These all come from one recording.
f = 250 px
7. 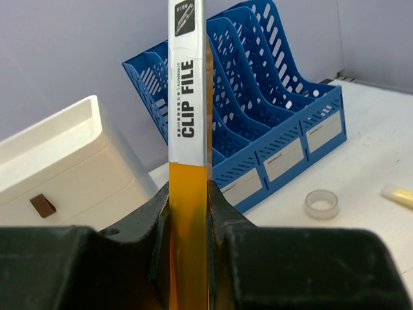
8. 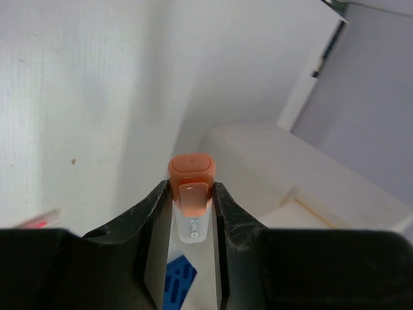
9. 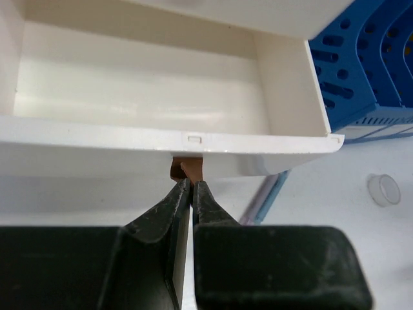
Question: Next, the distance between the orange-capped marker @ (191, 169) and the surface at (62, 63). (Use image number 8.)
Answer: That's roughly 16.0 centimeters.

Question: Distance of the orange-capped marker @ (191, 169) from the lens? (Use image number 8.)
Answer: The camera is 12.8 centimeters from the orange-capped marker @ (191, 169).

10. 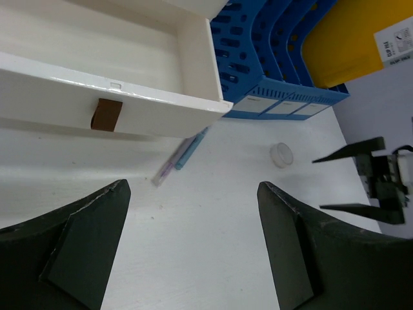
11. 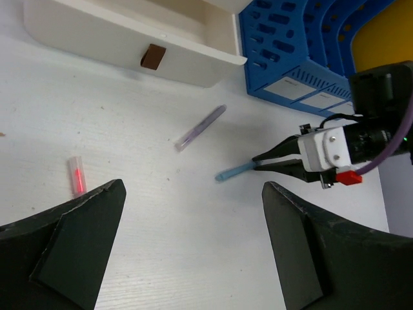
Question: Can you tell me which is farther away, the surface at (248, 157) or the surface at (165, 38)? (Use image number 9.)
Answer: My answer is the surface at (165, 38).

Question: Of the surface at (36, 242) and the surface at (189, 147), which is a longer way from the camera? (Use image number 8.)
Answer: The surface at (189, 147), it's more distant.

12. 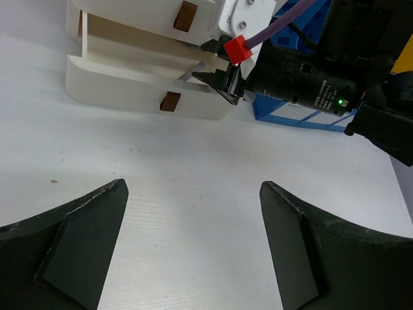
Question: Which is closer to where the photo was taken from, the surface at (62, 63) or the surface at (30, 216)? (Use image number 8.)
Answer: The surface at (62, 63) is nearer the lens.

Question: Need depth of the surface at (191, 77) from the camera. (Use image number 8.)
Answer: Roughly 30.4 centimeters from the viewpoint.

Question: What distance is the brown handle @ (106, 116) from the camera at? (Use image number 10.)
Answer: Close to 22.5 centimeters.

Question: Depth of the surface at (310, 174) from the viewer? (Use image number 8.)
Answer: Close to 34.8 centimeters.

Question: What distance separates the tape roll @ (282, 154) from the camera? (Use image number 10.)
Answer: 54.2 centimeters or so.

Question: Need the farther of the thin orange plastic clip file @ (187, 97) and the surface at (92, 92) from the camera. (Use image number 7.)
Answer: The surface at (92, 92) lies farther out.

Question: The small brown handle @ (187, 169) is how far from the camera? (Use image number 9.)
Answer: Depth: 15.6 centimeters.

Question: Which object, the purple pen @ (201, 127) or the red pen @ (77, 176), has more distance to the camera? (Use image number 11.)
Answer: The purple pen is the farther one.

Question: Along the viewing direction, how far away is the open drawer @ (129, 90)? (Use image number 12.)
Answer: I'd estimate 33.6 centimeters.

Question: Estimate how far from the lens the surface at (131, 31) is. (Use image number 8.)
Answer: That's 22.9 centimeters.

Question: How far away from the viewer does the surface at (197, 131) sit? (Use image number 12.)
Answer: That's 43.3 centimeters.

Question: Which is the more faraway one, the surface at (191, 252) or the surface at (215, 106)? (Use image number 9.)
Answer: Probably the surface at (215, 106).

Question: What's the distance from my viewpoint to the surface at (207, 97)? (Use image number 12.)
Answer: Depth: 38.0 centimeters.

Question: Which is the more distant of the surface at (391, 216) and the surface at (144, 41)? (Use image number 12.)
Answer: Probably the surface at (391, 216).

